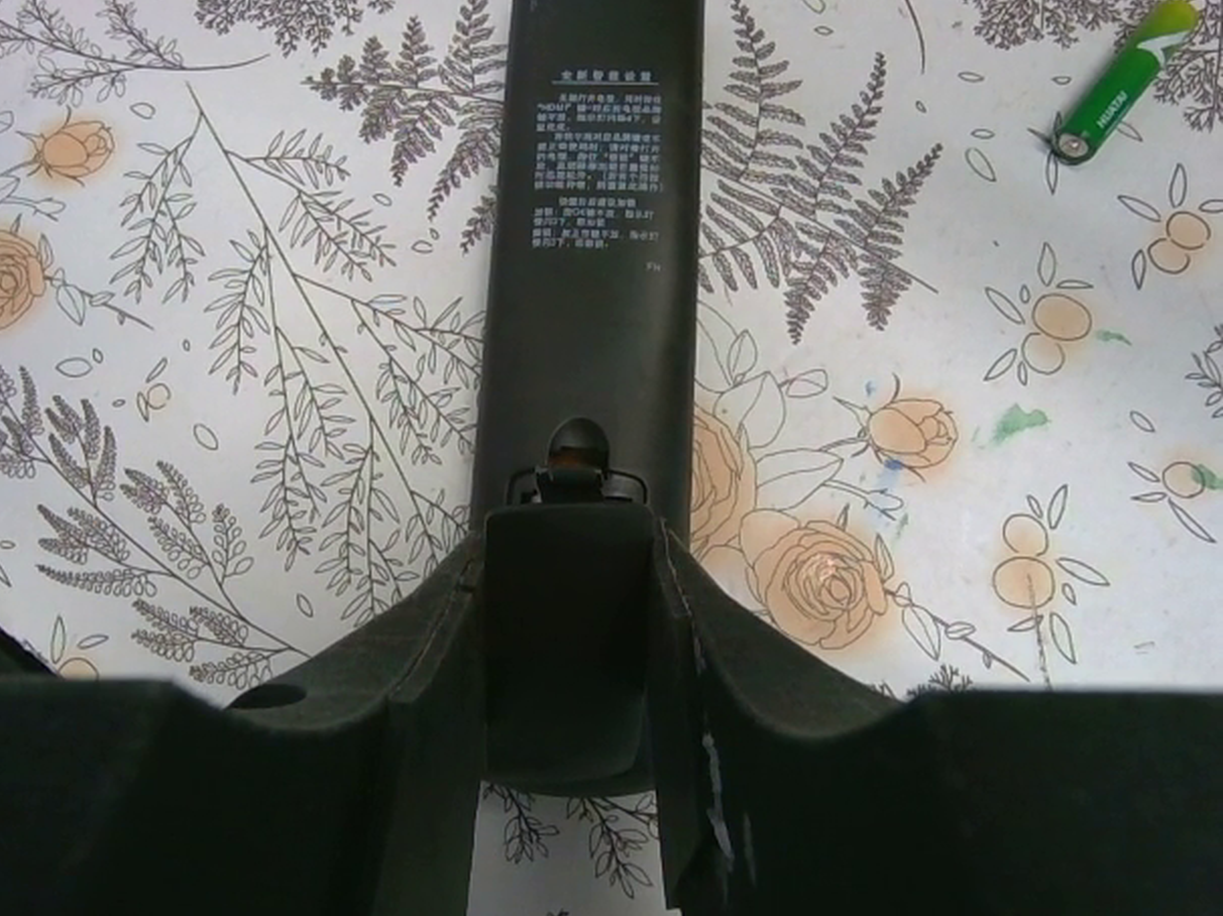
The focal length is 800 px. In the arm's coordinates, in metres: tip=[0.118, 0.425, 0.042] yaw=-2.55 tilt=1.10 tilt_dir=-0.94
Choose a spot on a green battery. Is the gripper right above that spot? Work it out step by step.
Green battery: pixel (1135, 67)
Where the gripper would land: (570, 550)
Offset right in the picture ~ 0.126 m
Offset up in the picture ~ 0.109 m
Picture right, in the arm's axes = (cos(yaw), sin(yaw)) = (cos(-2.55), sin(-2.55)) = (-0.830, -0.558)
Picture up, in the arm's axes = (-sin(yaw), cos(yaw)) = (0.558, -0.830)
Move = offset right * picture right + offset up * picture up = 0.126 * (-0.830, -0.558) + 0.109 * (0.558, -0.830) = (-0.044, -0.161) m
Target = tip + move = (0.118, 0.425) + (-0.044, -0.161) = (0.074, 0.264) m
Length of the move = sqrt((-0.044)**2 + (-0.161)**2) = 0.167 m
Lined up (within 0.02 m)? 0.167 >= 0.02, so no
